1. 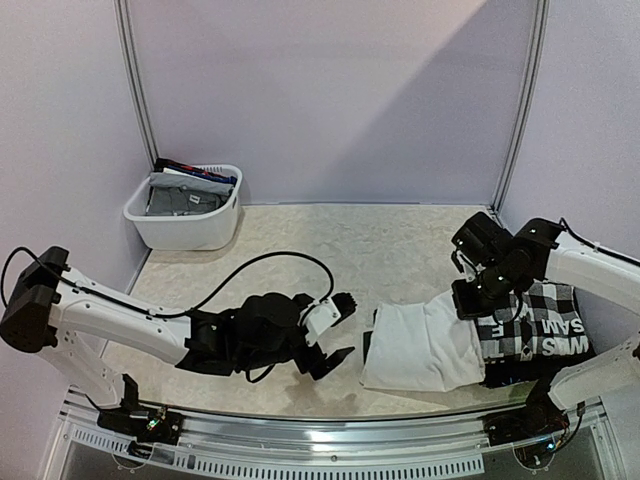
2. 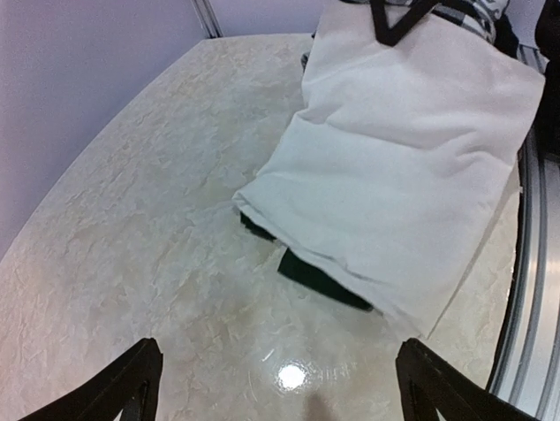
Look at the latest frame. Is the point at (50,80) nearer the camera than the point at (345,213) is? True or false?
False.
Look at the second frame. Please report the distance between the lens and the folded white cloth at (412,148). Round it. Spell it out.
Twenty-three centimetres.
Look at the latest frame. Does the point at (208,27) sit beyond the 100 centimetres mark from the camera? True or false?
False.
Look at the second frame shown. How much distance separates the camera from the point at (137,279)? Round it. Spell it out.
Thirty centimetres.
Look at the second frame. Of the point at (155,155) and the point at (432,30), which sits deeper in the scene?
The point at (155,155).
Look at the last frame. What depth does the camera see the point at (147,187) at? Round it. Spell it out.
Thirty-eight centimetres.
